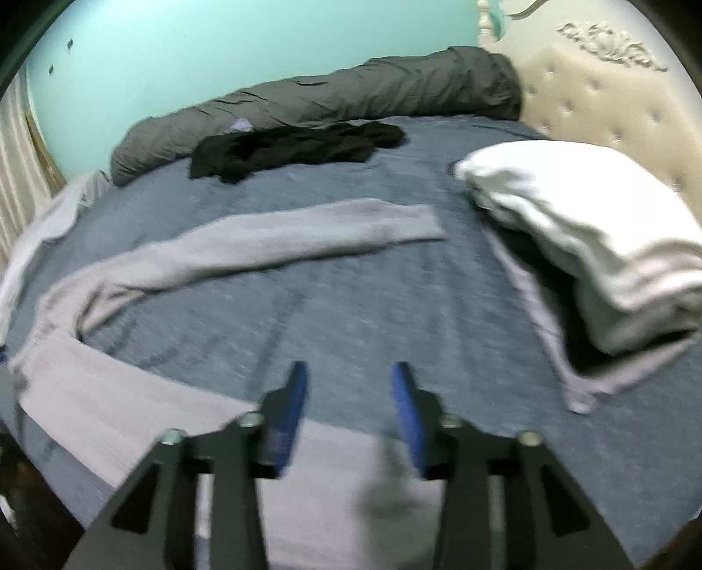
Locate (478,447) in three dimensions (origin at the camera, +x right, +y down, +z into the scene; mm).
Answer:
(36, 40, 61)

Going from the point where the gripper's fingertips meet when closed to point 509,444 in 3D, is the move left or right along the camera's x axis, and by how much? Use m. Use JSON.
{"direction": "right", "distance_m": 0.048}

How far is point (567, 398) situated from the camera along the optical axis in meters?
0.177

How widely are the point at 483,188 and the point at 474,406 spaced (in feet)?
0.864

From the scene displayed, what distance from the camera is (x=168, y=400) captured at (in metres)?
0.237

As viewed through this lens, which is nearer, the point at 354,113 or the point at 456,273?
the point at 456,273

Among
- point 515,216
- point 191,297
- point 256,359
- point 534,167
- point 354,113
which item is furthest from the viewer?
point 354,113

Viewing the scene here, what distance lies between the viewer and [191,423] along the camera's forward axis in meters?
0.221

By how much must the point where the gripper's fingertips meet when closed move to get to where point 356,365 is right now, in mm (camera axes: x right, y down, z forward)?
(4, 24, 128)

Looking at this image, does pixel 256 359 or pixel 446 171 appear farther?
pixel 446 171

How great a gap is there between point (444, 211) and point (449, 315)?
0.207 metres

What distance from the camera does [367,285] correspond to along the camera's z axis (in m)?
0.322

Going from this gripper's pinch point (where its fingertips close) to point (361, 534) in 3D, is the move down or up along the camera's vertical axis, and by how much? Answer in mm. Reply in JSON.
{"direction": "down", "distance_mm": 131}

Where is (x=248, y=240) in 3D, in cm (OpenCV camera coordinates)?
(-14.6, -8.9, 36.2)

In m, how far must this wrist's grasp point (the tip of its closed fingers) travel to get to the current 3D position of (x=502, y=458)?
0.082

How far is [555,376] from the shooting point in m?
0.199

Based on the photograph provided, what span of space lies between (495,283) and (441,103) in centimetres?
74.8

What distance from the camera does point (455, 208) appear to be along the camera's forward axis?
1.313 feet

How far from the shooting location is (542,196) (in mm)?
157

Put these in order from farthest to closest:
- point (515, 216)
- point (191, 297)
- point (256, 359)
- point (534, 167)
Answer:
point (191, 297) → point (256, 359) → point (515, 216) → point (534, 167)

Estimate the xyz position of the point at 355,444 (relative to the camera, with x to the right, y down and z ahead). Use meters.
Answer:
(0.003, 0.110, 0.189)

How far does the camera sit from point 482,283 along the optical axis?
29.2 cm

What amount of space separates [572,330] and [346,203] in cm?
34.6

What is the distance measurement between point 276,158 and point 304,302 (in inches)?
18.28

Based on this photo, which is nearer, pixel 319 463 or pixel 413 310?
pixel 319 463

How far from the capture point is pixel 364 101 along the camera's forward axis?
0.698 m

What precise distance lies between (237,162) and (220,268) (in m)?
0.359
